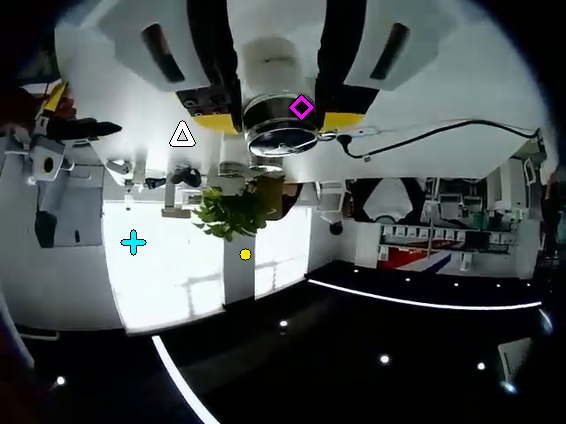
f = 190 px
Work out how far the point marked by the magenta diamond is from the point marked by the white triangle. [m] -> 0.43
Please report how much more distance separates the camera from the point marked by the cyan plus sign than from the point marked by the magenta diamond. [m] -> 1.64
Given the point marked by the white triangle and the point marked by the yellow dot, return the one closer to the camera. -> point marked by the white triangle
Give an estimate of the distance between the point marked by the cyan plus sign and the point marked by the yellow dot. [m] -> 1.75
